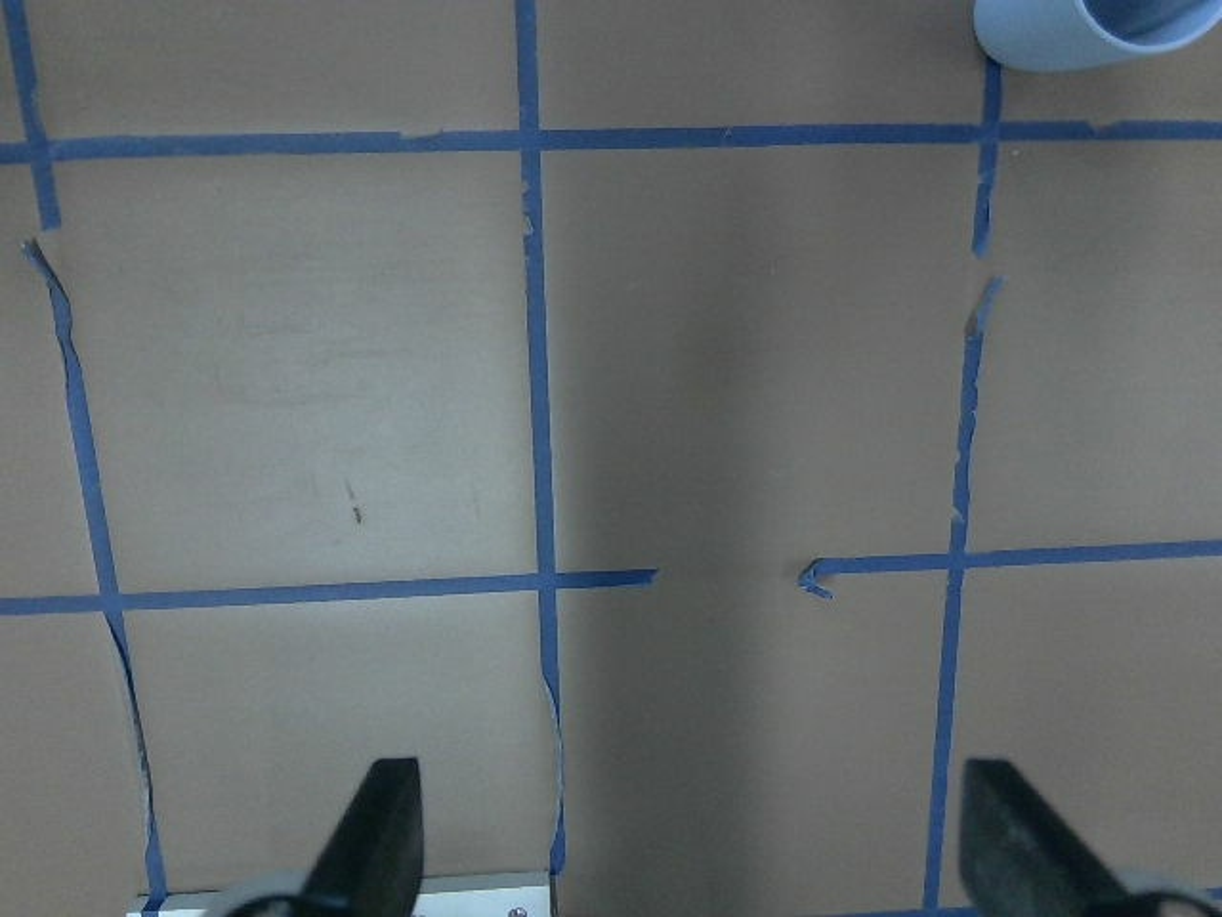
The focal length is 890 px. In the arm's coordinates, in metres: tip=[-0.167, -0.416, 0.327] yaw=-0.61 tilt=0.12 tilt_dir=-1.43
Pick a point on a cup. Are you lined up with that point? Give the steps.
Cup: pixel (1062, 33)
Going straight down, the gripper lands at: (593, 446)
Error right in the image: about 0.201 m
Error up in the image: about 0.188 m
Image right, in the arm's axes = (cos(yaw), sin(yaw)) = (cos(-0.61), sin(-0.61)) = (0.820, -0.573)
Image up, in the arm's axes = (-sin(yaw), cos(yaw)) = (0.573, 0.820)
Move = error right * image right + error up * image up = 0.201 * (0.820, -0.573) + 0.188 * (0.573, 0.820) = (0.273, 0.039) m
Goal = tip + move = (-0.167, -0.416) + (0.273, 0.039) = (0.106, -0.377) m
Length of the move = sqrt(0.273^2 + 0.039^2) = 0.276 m
Lined up (within 0.02 m)? 0.276 >= 0.02, so no
